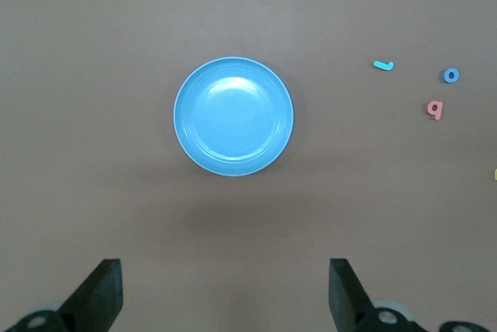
Project the fingertip-to-blue plate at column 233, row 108 vector onto the approach axis: how long is it?
[A] 44.0 centimeters
[B] 29.1 centimeters
Answer:
A
In the gripper's camera frame: up or down to point at the blue plate?
[A] down
[B] up
Answer:
B
